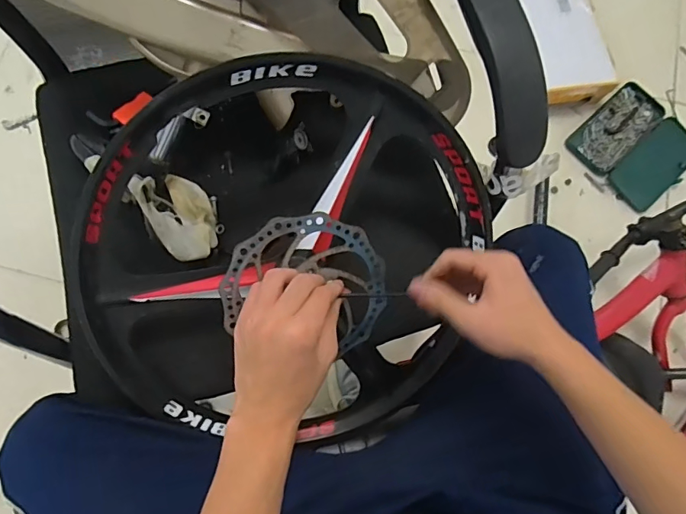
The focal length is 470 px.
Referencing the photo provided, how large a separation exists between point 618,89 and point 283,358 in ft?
3.853

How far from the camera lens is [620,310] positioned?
910mm

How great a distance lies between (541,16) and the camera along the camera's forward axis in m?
1.124

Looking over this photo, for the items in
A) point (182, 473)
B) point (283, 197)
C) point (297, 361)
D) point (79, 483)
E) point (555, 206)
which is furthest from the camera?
point (555, 206)

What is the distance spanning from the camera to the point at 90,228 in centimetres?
40.8

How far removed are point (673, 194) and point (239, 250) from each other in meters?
1.111

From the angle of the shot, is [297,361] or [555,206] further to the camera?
[555,206]

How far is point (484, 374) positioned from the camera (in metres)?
0.541

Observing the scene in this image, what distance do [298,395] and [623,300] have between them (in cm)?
79.0

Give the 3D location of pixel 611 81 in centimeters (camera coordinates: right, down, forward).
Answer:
(61.4, -40.4, 110.1)

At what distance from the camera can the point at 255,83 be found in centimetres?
40.7

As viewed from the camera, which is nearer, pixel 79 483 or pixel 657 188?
pixel 79 483

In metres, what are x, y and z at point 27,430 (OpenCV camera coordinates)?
(-0.325, 0.178, 0.466)

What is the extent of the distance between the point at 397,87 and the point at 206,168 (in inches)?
10.32

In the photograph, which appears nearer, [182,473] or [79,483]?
[79,483]

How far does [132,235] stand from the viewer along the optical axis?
50.4 centimetres

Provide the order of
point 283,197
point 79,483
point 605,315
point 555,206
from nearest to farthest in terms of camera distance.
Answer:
point 79,483 < point 283,197 < point 605,315 < point 555,206

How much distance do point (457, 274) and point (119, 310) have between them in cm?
32.4

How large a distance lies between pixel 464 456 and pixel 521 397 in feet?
0.299

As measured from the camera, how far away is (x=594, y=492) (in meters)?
0.483

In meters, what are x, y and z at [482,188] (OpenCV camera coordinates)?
(0.141, -0.070, 0.481)

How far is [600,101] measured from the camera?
3.780ft

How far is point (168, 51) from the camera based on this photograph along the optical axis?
18.32 inches
